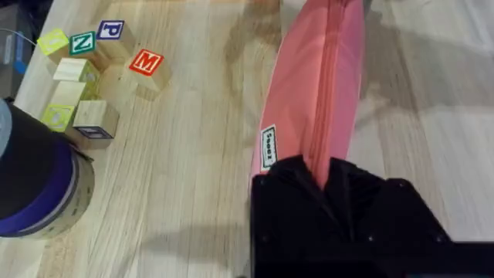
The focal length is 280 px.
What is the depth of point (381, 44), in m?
0.33
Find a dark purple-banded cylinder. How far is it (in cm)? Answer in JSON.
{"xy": [35, 193], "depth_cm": 22.4}
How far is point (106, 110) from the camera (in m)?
0.29
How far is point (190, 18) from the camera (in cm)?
36.4
